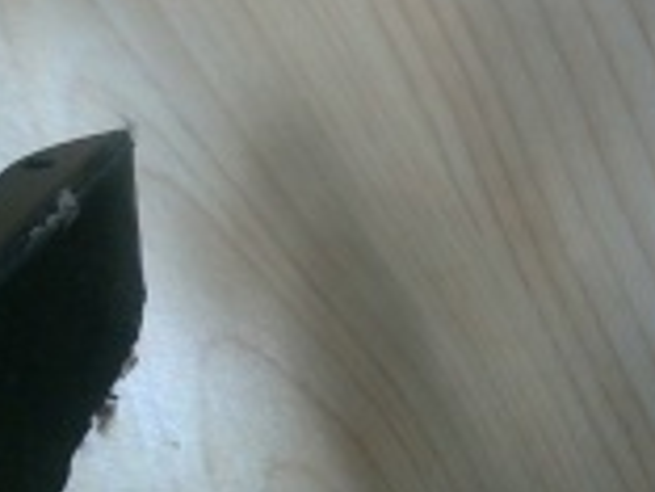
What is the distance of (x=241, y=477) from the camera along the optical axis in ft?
0.477

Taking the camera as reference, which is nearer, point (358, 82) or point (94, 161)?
point (94, 161)

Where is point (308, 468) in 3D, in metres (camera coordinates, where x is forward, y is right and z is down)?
(0.145, -0.002, 0.034)

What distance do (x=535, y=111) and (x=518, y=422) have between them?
0.160 ft

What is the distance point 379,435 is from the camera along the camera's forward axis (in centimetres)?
14.5

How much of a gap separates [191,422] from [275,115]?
49 mm

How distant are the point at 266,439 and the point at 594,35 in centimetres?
8.1

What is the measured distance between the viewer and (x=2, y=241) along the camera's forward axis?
0.075 metres

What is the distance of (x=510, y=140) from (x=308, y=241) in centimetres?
3.5

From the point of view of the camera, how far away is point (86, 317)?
88 mm

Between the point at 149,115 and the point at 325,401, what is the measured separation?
5.2 centimetres

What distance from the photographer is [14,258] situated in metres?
0.074

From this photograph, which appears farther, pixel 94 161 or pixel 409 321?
pixel 409 321

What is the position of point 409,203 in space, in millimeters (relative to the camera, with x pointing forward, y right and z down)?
(143, 13, -7)

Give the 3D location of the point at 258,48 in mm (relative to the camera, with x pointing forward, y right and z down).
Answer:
(141, -11, -31)

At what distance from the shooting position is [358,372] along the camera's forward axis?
0.144 m

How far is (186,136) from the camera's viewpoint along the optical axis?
5.60 inches

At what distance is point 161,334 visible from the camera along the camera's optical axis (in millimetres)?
144

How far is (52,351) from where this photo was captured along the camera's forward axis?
81mm

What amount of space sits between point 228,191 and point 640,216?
2.56 inches
